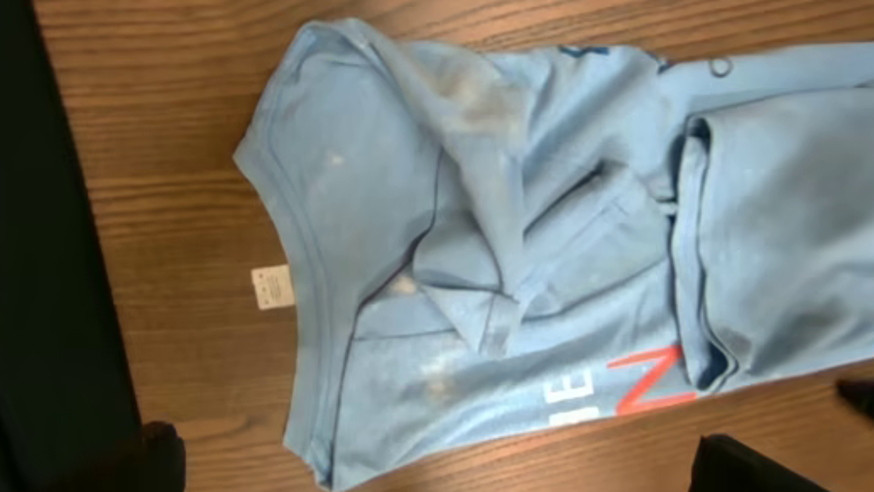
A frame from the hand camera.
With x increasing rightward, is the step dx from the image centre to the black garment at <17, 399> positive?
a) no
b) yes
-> a) no
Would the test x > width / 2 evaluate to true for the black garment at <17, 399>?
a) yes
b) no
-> b) no
